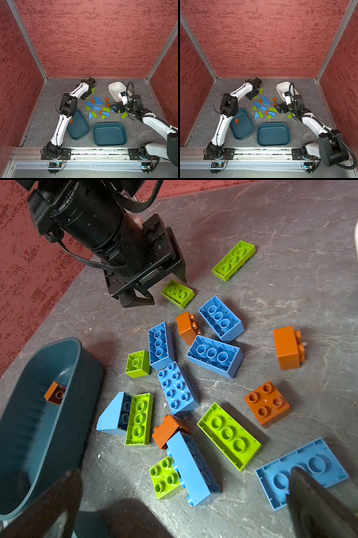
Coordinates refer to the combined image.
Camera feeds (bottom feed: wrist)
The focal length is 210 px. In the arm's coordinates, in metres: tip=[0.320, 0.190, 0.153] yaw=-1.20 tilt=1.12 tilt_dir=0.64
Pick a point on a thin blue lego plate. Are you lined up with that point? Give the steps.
Thin blue lego plate: at (320, 463)
Where the gripper would land if it went straight down: (249, 496)
Offset right in the image ≈ 0.065 m
Offset up in the image ≈ 0.020 m
Image right, in the arm's axes = (cos(yaw), sin(yaw)) = (cos(-1.20), sin(-1.20)) = (0.362, -0.932)
Image up, in the arm's axes = (-sin(yaw), cos(yaw)) = (0.932, 0.362)
Move = offset right · image right + offset up · image up = 0.065 · (0.362, -0.932) + 0.020 · (0.932, 0.362) = (0.042, -0.053) m
Goal = tip + move = (0.320, 0.190) + (0.042, -0.053) = (0.362, 0.137) m
Length of the move = √(0.042² + (-0.053)²) = 0.068 m
Lined up (within 0.02 m)? 0.068 ≥ 0.02, so no
